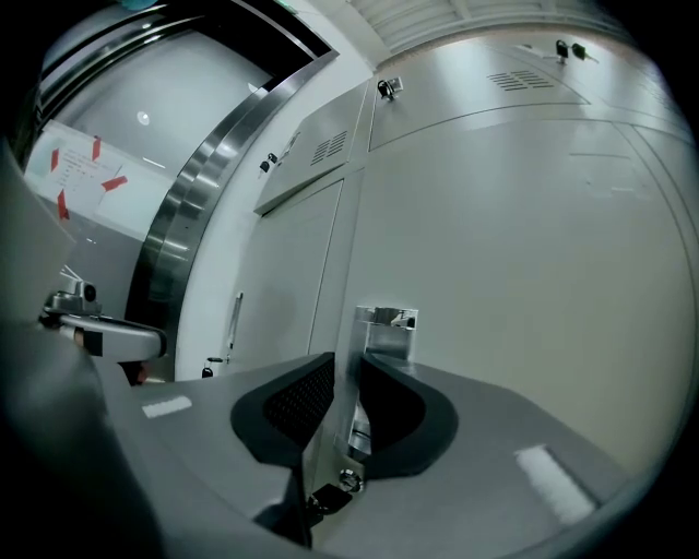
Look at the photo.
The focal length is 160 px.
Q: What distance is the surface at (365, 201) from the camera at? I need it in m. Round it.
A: 0.15 meters
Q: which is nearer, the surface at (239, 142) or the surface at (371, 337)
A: the surface at (371, 337)
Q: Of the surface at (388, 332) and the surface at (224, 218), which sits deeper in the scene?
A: the surface at (224, 218)
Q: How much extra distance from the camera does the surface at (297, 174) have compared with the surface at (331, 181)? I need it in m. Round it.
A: 0.07 meters
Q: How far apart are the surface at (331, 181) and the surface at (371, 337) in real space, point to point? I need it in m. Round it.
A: 0.19 meters
